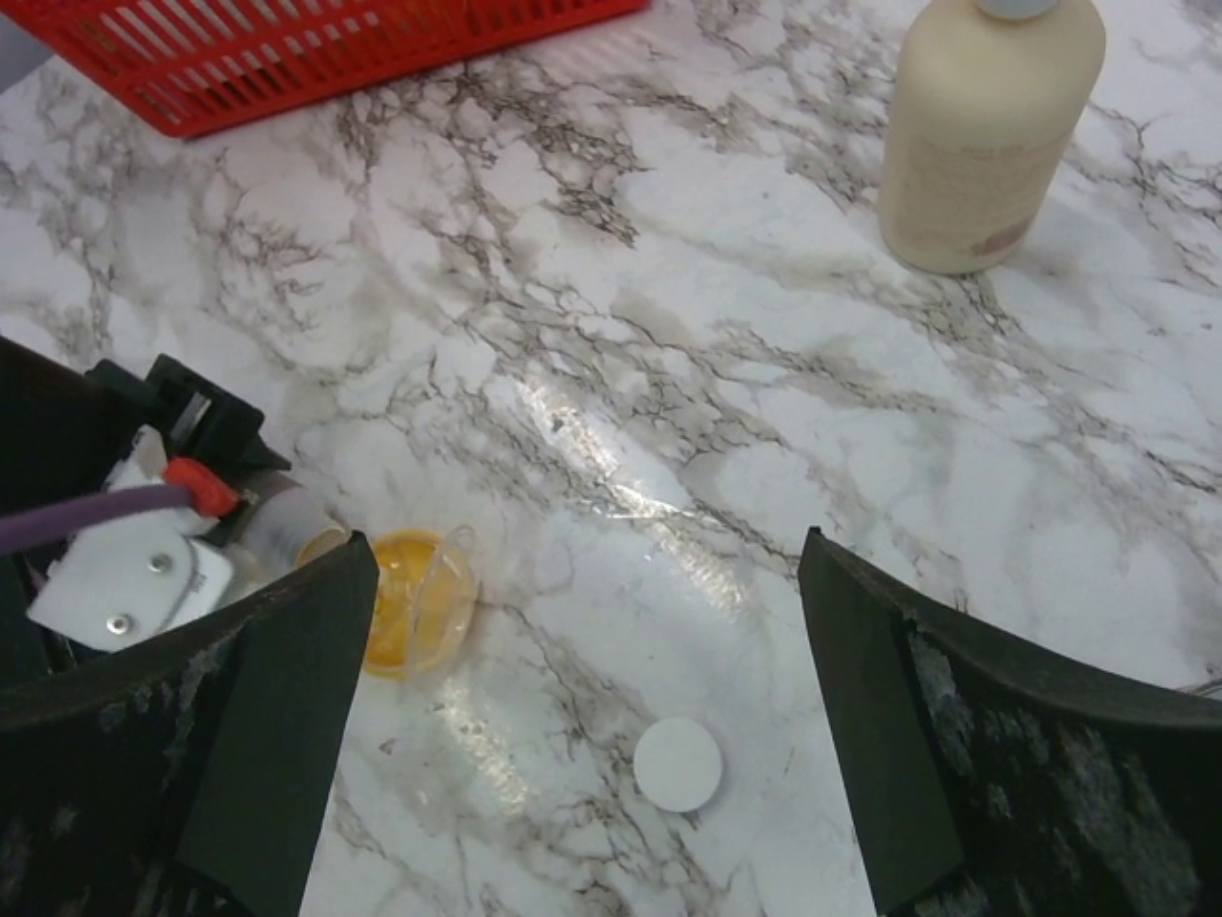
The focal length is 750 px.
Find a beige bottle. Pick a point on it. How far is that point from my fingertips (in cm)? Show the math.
Where the fingertips would meet: at (585, 562), depth ~ 14.9 cm
Beige bottle: at (995, 77), depth ~ 28.5 cm
Forward = object depth - fingertip depth = 28.5 - 14.9 = 13.6 cm
Right of the fingertips ~ 15.2 cm
Down from the fingertips ~ -16.8 cm
Total distance = sqrt(forward**2 + right**2 + down**2) = sqrt(13.6**2 + 15.2**2 + (-16.8)**2) = 26.4 cm
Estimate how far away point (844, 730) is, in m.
0.123
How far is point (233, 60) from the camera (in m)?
0.498
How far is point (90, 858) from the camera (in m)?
0.069
